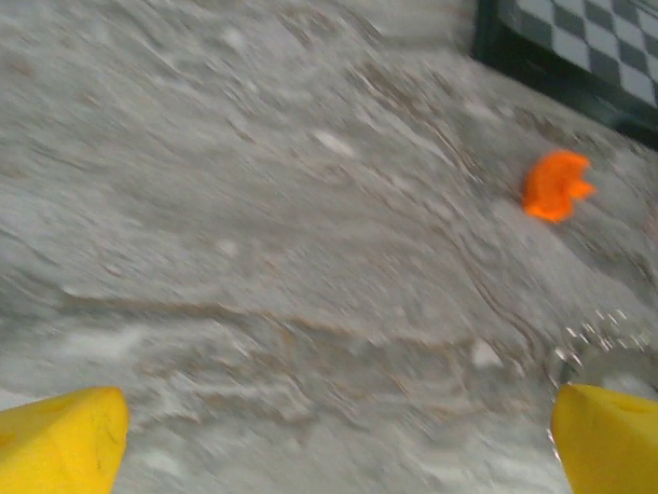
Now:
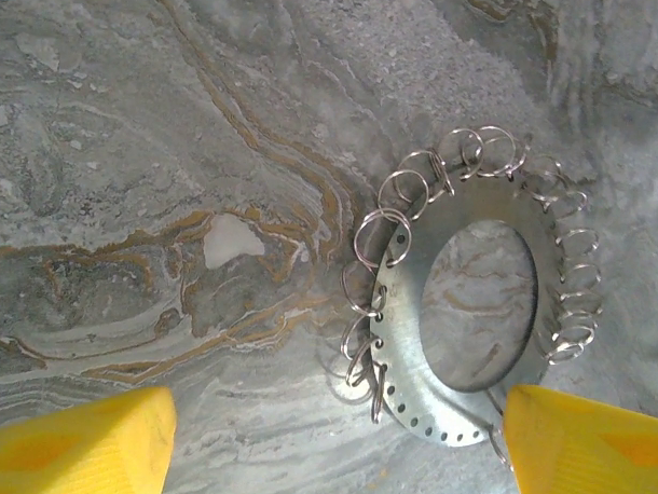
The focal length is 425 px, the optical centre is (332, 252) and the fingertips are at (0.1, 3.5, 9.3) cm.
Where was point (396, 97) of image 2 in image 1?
[560, 295]
